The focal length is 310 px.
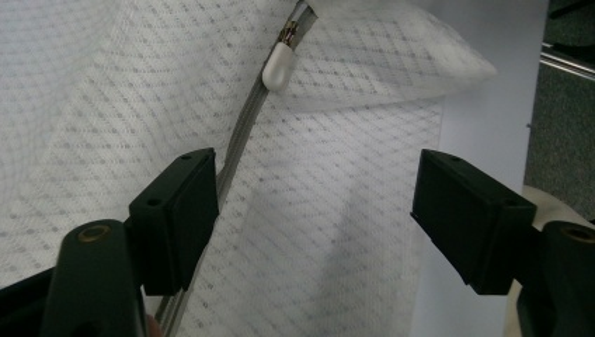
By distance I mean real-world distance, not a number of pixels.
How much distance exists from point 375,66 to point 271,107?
5.8 centimetres

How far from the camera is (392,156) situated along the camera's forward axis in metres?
0.152

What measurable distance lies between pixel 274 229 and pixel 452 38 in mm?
131

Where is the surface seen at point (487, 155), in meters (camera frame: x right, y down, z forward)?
(0.097, -0.007, 0.155)

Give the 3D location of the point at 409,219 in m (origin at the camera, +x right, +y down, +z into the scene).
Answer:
(0.052, 0.024, 0.142)

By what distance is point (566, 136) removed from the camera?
91.7 cm

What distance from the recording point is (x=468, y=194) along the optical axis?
80 mm

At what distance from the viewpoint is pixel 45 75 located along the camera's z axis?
155mm

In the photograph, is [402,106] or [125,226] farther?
[402,106]

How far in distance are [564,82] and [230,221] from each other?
1.262 m

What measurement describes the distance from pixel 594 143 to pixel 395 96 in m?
1.130

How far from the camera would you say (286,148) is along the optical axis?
0.150 m

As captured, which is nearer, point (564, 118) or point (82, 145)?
point (82, 145)

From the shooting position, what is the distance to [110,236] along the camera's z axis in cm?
6.3

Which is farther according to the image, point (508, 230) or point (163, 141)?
point (163, 141)

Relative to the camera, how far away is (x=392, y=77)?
0.158m

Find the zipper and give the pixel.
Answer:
[240, 134]

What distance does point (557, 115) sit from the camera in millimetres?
938
